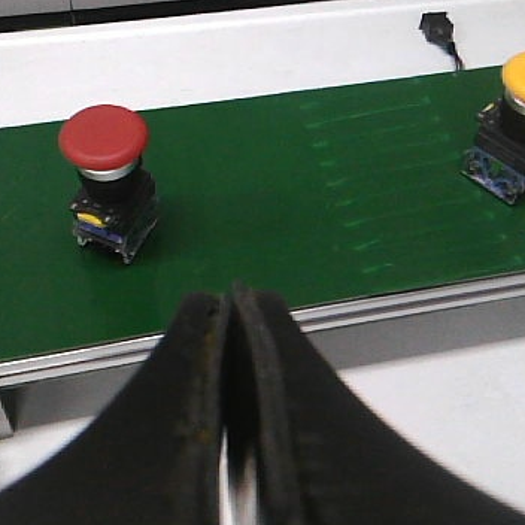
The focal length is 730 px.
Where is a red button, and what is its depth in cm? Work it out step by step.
Position in the image: (103, 137)
Opposite edges: (58, 137), (146, 137)
Span in pixels = 146 − 58 = 88 px
Physical span ≈ 3.7 cm
Distance = focal length × physical span ÷ span in pixels = 730 × 3.7 ÷ 88 = 30.7 cm
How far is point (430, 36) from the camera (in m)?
0.59
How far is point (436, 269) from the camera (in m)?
0.36
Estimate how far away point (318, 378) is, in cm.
8.9
